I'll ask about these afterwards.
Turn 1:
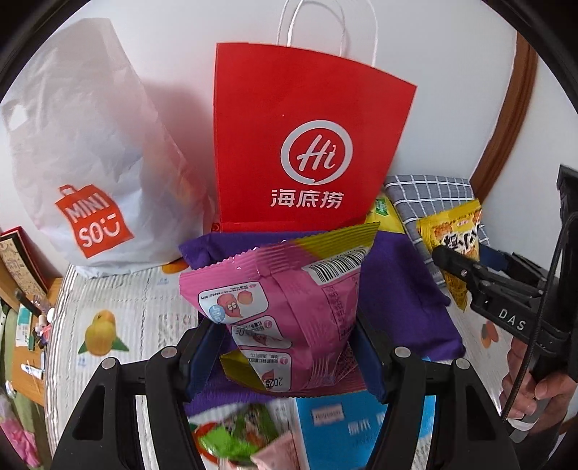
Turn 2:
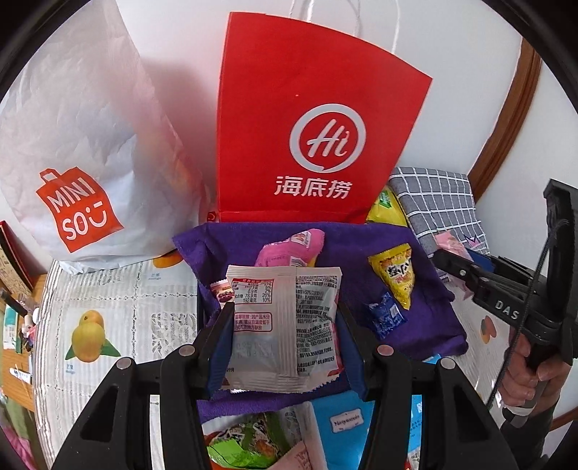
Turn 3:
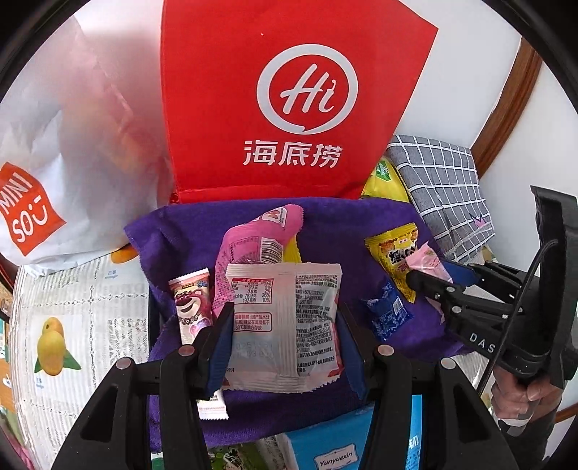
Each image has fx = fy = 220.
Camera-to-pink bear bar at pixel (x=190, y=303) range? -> About 15.9 cm
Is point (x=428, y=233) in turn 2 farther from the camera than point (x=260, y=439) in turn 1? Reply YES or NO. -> YES
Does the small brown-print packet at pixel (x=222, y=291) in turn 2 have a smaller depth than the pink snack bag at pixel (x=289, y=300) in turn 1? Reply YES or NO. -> NO
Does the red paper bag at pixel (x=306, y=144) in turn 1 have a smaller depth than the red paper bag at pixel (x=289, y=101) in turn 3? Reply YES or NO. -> NO
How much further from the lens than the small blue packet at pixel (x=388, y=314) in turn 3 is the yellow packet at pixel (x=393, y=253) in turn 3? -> About 3.5 cm
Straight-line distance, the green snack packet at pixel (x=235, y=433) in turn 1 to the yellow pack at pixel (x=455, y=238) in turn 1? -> About 24.0 cm
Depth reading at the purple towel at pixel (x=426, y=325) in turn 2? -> About 25.9 cm
